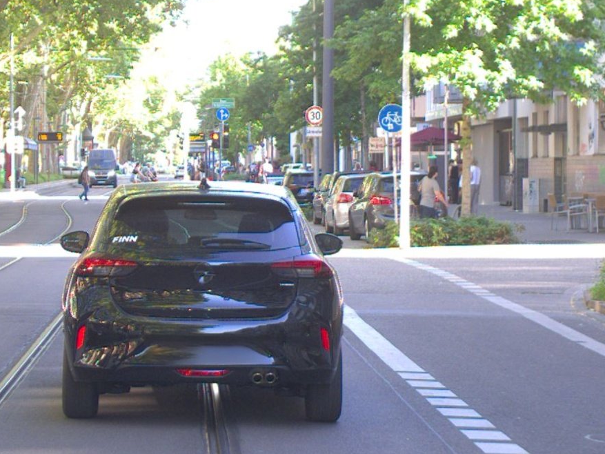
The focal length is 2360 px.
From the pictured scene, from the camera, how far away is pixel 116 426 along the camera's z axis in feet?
46.1

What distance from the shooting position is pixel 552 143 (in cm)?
7320

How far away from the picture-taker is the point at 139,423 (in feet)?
46.7

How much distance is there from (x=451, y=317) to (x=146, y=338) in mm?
12455

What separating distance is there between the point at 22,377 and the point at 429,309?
9694mm

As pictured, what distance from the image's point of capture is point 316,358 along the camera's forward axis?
44.2 ft

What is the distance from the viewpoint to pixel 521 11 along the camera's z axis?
1875 inches

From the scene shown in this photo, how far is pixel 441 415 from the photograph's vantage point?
50.5 ft

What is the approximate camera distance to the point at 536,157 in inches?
3121

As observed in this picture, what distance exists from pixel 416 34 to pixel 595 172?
18045 mm

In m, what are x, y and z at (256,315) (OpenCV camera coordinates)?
(-0.26, 0.50, 13.47)

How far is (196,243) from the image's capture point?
44.6ft

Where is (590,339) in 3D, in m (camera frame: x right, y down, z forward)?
(2.76, 1.07, 22.79)

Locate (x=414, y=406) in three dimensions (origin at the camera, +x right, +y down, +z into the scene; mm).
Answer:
(747, 1189, 15820)

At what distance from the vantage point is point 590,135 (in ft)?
216
